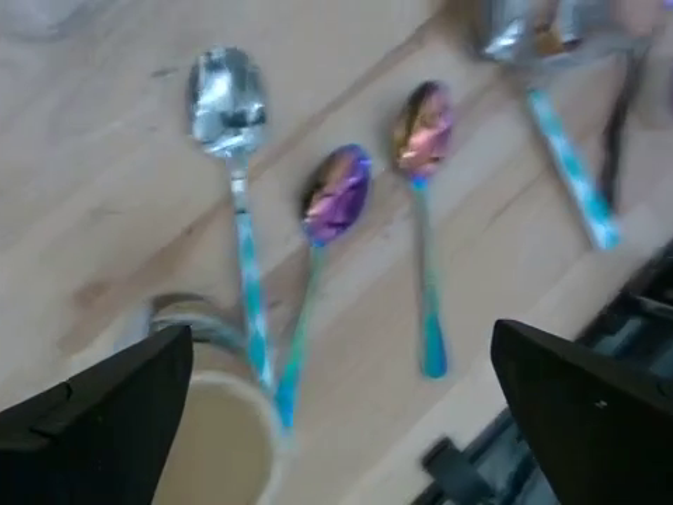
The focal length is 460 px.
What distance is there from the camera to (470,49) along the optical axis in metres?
0.268

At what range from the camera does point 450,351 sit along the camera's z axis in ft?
0.977

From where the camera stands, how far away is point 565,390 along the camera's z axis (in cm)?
8.4

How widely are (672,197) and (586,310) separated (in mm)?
103

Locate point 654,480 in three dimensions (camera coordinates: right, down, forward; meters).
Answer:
(0.044, 0.032, 0.067)

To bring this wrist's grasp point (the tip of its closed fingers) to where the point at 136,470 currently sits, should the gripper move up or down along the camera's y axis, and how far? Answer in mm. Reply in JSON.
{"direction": "down", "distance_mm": 18}

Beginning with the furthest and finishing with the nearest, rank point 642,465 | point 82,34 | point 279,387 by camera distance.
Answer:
point 279,387 → point 82,34 → point 642,465

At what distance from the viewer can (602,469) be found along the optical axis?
77 millimetres

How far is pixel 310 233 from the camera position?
9.57 inches

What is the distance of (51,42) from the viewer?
0.192 meters

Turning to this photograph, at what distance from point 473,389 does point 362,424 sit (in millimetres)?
81

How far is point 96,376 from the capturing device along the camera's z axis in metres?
0.073

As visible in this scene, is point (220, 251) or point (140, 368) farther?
point (220, 251)

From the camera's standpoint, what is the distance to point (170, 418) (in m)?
0.090

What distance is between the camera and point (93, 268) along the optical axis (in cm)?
21.3

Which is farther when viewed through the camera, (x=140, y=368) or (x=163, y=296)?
(x=163, y=296)

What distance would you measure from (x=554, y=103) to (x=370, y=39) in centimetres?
12.8

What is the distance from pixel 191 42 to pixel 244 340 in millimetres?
154

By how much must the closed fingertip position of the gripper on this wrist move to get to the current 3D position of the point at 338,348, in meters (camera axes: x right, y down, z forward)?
(0.000, 0.036, 0.159)

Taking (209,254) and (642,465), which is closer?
(642,465)

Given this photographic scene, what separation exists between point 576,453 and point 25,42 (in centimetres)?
24.5

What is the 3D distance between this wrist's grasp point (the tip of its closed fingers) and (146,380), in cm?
4.7

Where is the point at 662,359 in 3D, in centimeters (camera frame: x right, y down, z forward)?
(20.8, 6.9, 30.8)

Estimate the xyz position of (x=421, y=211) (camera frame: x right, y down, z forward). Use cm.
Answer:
(4.9, -2.4, 27.3)

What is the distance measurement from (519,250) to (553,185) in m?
0.047

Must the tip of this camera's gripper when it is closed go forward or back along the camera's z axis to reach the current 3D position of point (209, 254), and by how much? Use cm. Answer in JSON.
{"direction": "forward", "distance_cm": 12.2}

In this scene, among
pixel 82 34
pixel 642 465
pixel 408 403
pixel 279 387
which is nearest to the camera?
pixel 642 465
